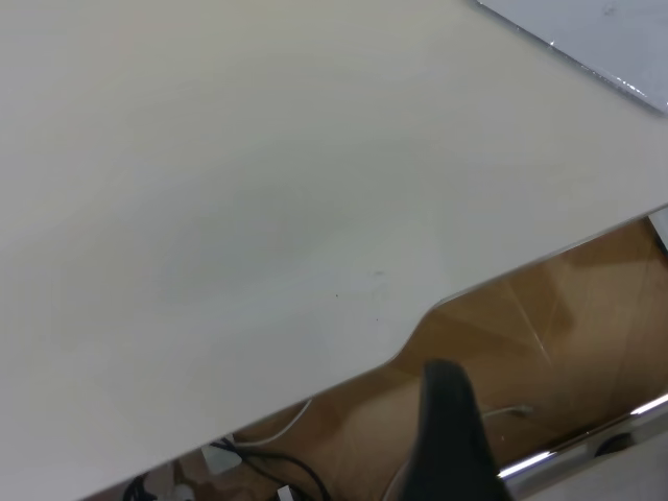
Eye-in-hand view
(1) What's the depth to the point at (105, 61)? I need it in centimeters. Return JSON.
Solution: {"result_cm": 50}
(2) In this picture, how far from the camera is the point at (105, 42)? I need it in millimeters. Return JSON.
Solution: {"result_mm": 503}
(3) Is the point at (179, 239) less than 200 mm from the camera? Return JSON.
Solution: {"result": false}
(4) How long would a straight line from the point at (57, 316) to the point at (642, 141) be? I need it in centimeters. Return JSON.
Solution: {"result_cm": 44}
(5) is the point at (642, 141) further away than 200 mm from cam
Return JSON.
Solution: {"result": true}
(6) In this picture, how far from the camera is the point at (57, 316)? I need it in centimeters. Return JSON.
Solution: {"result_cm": 45}
